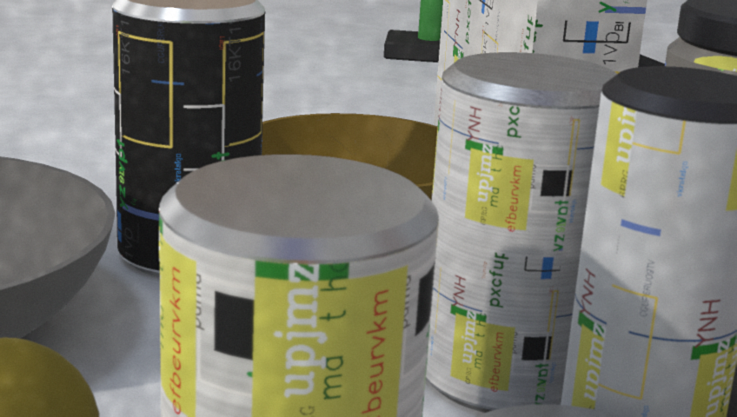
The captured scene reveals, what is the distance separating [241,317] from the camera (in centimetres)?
27.8

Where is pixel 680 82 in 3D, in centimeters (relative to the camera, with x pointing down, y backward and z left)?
(-3.8, -34.4, -9.4)

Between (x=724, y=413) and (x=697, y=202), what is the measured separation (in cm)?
7.9

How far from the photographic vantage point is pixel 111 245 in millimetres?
547

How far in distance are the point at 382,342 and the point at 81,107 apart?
53.0 cm

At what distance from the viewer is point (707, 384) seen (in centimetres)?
35.2

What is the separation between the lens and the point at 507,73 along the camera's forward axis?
0.395 meters

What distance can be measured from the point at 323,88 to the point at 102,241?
0.443 m

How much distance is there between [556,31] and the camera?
0.545m

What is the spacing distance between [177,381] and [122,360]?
0.150 metres

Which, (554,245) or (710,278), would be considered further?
(554,245)

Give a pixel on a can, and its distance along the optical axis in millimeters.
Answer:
[180,103], 482 millimeters

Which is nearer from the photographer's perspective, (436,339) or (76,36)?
(436,339)

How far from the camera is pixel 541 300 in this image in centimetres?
39.7

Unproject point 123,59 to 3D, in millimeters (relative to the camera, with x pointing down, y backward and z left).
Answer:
(-63, -487, 104)

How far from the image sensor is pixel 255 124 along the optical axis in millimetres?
508

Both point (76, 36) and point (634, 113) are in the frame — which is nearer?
point (634, 113)

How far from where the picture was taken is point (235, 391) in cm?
28.5
